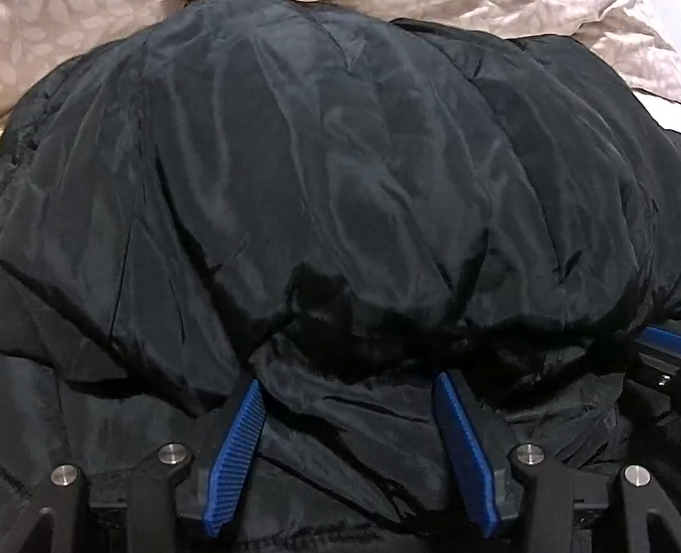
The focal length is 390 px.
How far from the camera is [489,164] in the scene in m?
0.113

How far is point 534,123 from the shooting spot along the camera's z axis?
0.399 ft

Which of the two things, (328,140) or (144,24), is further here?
(144,24)

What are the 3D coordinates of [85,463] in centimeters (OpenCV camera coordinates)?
(-7.7, 5.6, 8.7)

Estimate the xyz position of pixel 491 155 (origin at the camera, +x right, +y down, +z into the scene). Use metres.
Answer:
(0.049, -0.039, 0.115)

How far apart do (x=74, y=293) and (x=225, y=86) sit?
79mm

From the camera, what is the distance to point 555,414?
11.0 centimetres

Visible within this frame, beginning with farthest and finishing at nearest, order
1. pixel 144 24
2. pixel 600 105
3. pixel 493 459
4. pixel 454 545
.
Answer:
pixel 144 24
pixel 600 105
pixel 454 545
pixel 493 459

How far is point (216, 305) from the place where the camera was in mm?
102

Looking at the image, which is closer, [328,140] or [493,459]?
[493,459]

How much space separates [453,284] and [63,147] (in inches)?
5.31

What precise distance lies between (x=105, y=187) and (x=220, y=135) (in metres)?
0.040

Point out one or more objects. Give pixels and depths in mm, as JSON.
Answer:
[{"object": "large black padded jacket", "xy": [322, 174], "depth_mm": 104}]

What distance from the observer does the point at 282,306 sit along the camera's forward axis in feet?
0.319

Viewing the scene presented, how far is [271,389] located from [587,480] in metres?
0.082

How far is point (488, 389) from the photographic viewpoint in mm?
113

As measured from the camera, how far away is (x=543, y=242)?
4.22 inches

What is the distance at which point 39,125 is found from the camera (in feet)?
0.401
